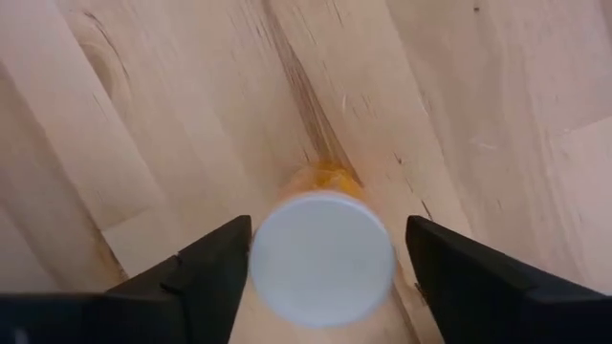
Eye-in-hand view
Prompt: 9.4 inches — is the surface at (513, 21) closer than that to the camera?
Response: Yes.

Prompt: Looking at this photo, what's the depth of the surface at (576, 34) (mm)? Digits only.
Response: 133

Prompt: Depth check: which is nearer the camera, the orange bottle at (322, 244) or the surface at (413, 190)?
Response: orange bottle at (322, 244)

